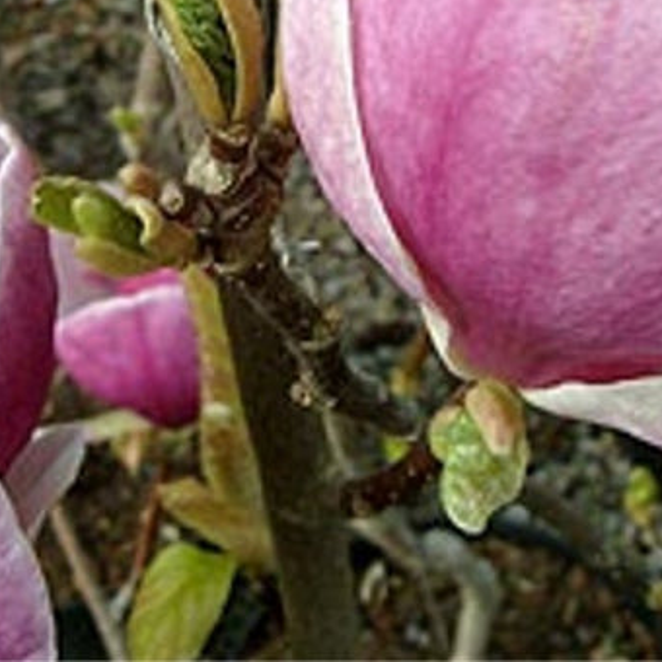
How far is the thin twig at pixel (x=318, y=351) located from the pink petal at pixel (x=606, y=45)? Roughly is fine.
about 0.10 meters
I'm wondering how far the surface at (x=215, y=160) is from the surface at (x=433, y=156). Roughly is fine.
about 0.05 meters
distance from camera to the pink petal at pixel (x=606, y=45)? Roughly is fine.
about 0.38 meters
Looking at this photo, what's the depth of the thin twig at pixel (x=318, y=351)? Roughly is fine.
about 0.46 meters
